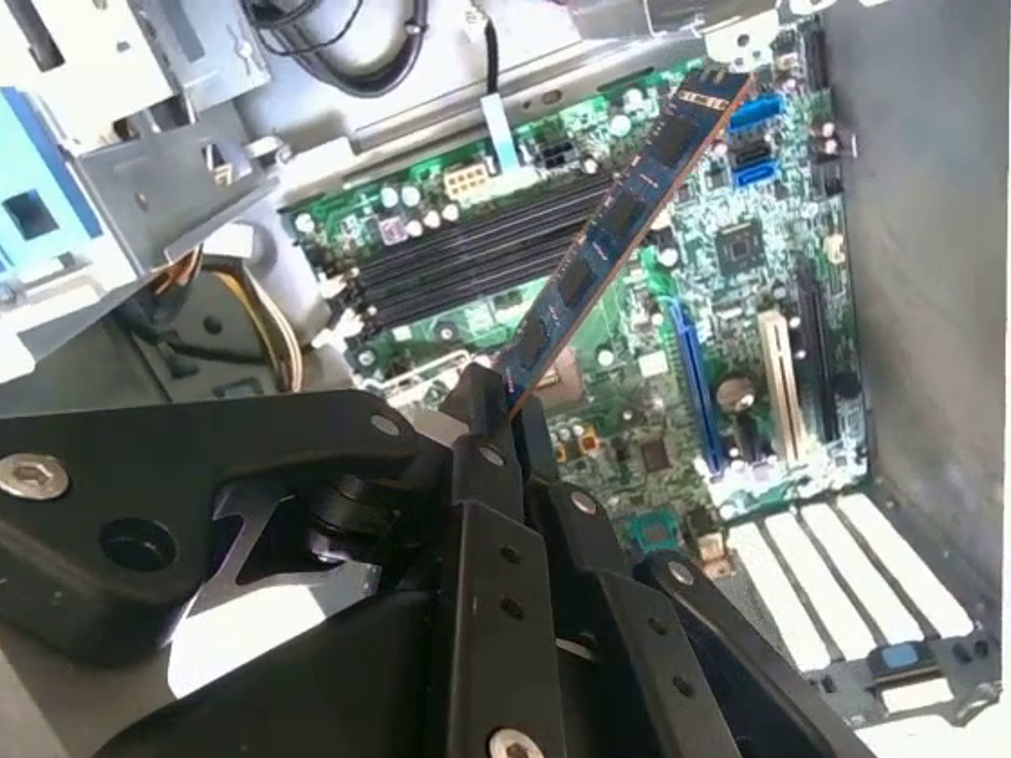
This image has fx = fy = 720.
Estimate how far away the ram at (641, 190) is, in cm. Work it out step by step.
Physical span ~ 7.3 cm
Edges: (508, 379), (727, 70)
Span in pixels = sqrt((727 - 508)**2 + (379 - 70)**2) = 379 px
Depth = focal length * physical span / span in pixels = 720 * 7.3 / 379 = 13.9 cm
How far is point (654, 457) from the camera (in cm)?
39.1
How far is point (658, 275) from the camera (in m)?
0.344
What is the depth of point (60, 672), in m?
0.064
